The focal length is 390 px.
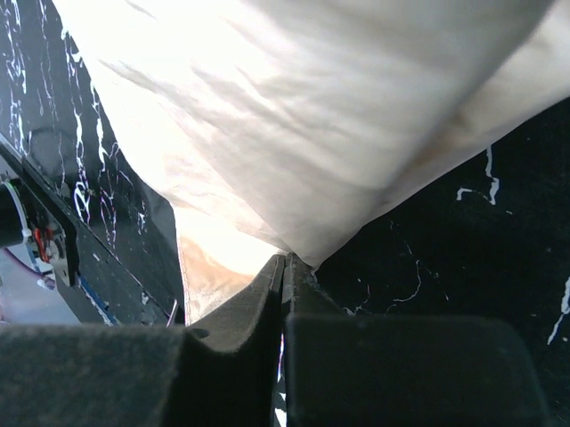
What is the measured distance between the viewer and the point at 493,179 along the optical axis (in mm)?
96

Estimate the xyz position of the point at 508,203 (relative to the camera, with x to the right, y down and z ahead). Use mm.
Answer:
(57, -3, 95)

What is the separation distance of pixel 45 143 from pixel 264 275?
29.5 cm

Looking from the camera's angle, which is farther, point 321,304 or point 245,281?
point 245,281

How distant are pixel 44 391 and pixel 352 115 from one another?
10.0 cm

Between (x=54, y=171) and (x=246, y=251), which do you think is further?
(x=54, y=171)

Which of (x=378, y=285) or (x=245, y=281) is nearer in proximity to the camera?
(x=378, y=285)

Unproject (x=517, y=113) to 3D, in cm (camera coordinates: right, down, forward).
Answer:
(5.4, -2.3, 8.7)

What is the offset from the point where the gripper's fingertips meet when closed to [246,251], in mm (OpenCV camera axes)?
(-16, -3, 16)

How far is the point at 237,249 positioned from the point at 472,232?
9.8cm

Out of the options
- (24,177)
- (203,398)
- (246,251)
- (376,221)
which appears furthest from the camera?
(24,177)

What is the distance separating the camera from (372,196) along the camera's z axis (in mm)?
119

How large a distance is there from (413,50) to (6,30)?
36.2cm

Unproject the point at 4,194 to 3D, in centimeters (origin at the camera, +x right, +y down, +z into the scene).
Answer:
(-26.7, -1.8, 37.9)

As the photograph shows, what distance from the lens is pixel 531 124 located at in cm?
8.7

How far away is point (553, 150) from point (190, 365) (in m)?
0.090

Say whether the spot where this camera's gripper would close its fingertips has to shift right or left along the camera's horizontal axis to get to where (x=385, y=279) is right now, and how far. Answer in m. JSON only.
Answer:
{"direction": "right", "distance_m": 0.033}

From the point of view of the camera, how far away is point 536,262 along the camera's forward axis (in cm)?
9.3

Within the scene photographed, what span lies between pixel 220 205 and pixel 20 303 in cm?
58.9

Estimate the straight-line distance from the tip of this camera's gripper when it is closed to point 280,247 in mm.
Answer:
6

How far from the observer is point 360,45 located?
10.3 cm

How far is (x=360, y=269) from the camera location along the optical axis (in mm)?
133

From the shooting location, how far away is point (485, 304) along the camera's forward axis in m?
0.105

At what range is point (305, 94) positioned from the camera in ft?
0.393

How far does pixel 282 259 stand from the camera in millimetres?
146

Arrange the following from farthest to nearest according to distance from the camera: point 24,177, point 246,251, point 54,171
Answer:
point 24,177, point 54,171, point 246,251

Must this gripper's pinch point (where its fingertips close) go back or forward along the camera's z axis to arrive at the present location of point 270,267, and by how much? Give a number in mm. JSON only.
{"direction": "back", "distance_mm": 20}
